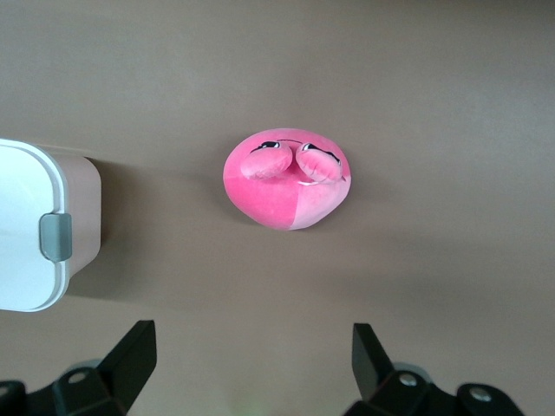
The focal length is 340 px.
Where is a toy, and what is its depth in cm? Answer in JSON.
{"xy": [286, 175], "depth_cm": 41.7}
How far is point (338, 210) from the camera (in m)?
0.571
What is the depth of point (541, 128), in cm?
53.7
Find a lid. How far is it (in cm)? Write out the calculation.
Position in the image: (35, 221)
Endpoints: (35, 147), (35, 309)
Span in pixels = 309 - 147 = 162 px
True span ≈ 22.1 cm
Depth = focal length * true span / span in pixels = 340 * 22.1 / 162 = 46.4 cm
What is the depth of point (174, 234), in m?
0.589
